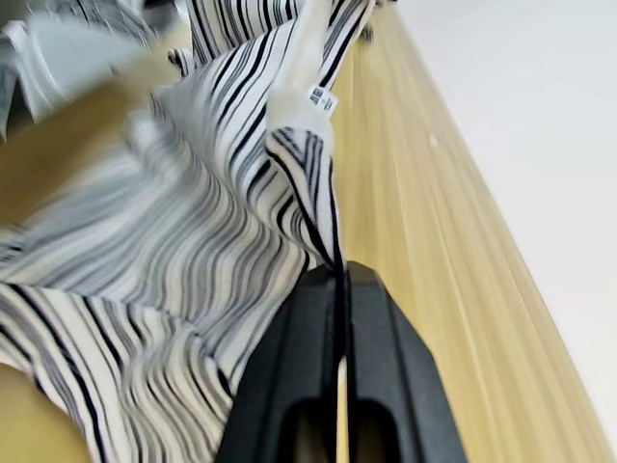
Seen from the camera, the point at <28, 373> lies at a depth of 17.0 cm.
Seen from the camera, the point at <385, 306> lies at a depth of 6.9 cm.
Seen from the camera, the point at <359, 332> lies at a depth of 6.3 cm.
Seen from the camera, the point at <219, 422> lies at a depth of 18.6 cm.
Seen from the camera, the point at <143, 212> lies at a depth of 22.9 cm.
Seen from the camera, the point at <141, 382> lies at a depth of 18.6 cm.
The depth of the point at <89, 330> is 19.2 cm.
